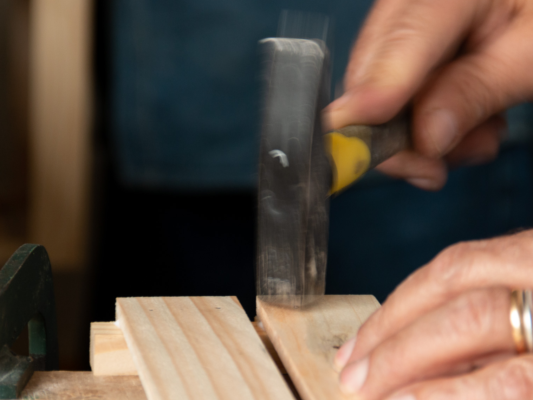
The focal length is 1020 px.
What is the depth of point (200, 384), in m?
0.37
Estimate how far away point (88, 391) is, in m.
0.39
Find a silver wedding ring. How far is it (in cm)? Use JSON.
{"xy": [522, 321], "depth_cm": 35.2}
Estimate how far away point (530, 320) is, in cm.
35.2
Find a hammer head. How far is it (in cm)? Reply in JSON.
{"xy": [292, 172], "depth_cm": 41.1}
